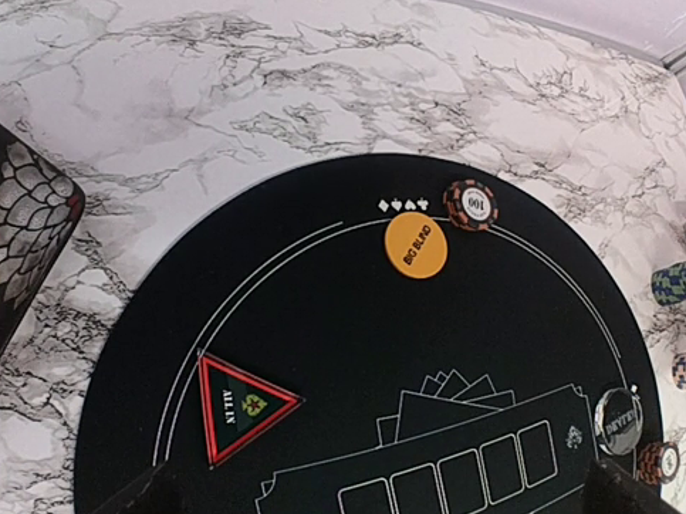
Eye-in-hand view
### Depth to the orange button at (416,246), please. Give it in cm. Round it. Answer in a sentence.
The orange button at (416,246) sits about 33 cm away.

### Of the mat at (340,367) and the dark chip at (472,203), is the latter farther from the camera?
yes

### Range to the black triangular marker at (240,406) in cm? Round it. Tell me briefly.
26 cm, roughly.

